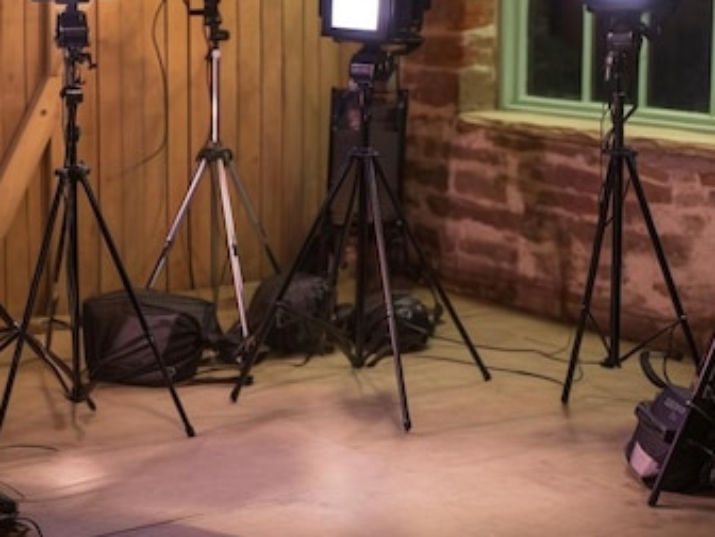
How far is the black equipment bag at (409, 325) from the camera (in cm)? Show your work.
Opposite edges: (346, 339), (441, 312)
True span ≈ 35.6 cm
Span in pixels = √((441 − 346)² + (339 − 312)²) = 99 px
Focal length ≈ 1950 px
Depth = focal length × true span ÷ span in pixels = 1950 × 35.6 ÷ 99 = 701.2 cm
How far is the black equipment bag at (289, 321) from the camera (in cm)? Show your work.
Opposite edges: (248, 311), (324, 311)
True span ≈ 27.2 cm
Span in pixels = 324 − 248 = 76 px
Depth = focal length × true span ÷ span in pixels = 1950 × 27.2 ÷ 76 = 697.9 cm
